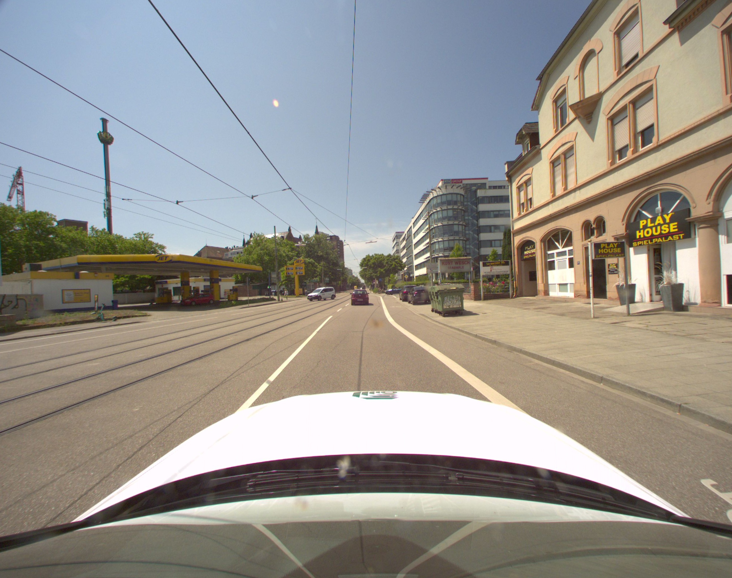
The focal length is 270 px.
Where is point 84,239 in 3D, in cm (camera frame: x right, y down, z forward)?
(-5690, -934, 5429)

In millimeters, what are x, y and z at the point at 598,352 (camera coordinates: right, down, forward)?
(4490, 1267, 5414)

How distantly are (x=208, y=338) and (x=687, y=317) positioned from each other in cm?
1496

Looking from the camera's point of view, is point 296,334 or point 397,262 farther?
point 397,262

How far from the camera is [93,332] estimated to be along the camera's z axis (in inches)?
538

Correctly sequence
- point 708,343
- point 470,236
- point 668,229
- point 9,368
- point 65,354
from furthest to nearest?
point 470,236, point 668,229, point 65,354, point 9,368, point 708,343

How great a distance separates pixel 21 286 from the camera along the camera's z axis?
21829 millimetres

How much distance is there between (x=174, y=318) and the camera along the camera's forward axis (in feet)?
66.3

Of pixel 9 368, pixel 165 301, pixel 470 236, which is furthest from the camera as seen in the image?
pixel 470 236

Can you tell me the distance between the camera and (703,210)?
834cm

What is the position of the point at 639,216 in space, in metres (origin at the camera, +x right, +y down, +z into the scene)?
(10.46, -2.75, 10.69)

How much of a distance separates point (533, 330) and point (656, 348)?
2745 mm

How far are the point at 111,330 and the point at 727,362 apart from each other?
852 inches

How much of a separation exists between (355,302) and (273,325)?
12.0 m

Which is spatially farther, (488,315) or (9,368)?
(488,315)

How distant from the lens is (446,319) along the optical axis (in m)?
11.9

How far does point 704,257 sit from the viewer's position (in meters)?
8.35

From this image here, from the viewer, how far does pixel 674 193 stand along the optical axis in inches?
367

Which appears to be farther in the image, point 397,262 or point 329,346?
point 397,262

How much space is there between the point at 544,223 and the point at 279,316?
17021 millimetres

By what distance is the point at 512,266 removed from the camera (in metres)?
21.0

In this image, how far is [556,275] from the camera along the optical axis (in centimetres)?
1615

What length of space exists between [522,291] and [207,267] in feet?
115
